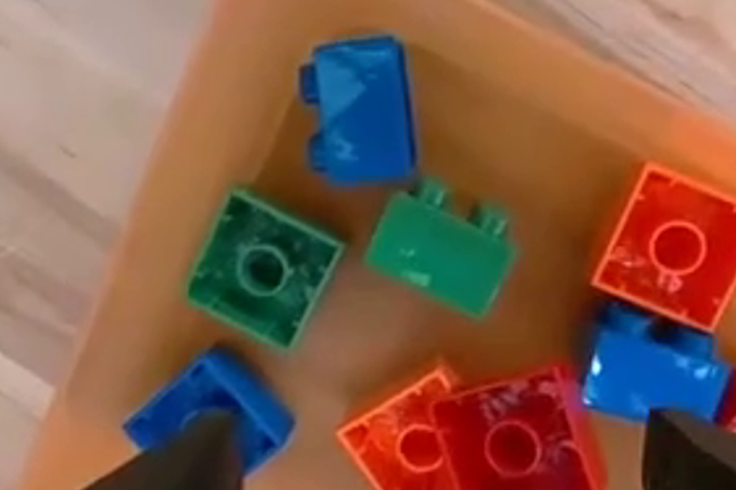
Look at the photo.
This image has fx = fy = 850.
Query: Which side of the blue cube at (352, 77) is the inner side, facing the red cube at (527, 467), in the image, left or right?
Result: right
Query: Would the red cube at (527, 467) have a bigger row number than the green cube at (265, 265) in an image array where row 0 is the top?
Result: yes
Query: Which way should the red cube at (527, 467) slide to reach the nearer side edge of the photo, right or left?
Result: right
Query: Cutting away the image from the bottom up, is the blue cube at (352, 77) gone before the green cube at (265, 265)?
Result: no
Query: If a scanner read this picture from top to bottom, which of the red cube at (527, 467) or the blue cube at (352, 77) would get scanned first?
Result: the blue cube
